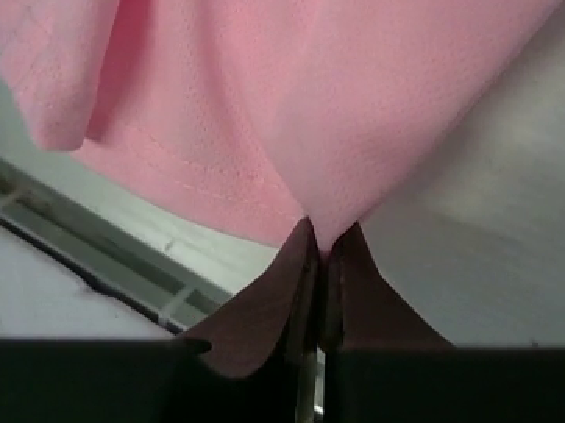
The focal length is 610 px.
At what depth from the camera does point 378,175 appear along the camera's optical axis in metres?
0.125

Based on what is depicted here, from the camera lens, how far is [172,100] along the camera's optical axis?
0.153 m

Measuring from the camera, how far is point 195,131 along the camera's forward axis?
0.153 m

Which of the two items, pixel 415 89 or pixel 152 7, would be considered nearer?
pixel 415 89

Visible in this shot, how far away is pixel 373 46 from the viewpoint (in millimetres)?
118

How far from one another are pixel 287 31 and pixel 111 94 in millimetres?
55

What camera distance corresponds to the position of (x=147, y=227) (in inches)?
8.91

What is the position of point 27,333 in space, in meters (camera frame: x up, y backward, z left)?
(-0.057, -0.308, 0.119)

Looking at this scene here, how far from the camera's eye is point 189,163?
0.520 feet

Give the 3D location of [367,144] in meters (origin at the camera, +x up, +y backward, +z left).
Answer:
(0.014, -0.122, -0.017)

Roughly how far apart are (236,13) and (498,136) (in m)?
0.066

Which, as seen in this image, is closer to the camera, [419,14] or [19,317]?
[419,14]

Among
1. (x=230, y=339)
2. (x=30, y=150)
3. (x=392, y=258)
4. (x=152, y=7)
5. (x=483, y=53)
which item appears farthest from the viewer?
(x=30, y=150)

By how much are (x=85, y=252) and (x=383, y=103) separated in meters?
0.172

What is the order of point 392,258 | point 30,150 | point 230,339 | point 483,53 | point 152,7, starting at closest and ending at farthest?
point 230,339 → point 483,53 → point 152,7 → point 392,258 → point 30,150

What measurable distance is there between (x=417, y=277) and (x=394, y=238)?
13mm

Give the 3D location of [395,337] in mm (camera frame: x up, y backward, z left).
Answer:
(-16, -79, -15)

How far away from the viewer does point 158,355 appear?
0.115 feet

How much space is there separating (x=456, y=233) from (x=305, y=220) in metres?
0.042

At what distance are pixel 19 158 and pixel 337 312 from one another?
19.9 centimetres

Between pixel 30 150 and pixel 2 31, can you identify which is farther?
pixel 30 150

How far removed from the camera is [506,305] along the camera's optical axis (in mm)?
157

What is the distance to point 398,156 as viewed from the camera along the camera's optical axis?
4.83 inches
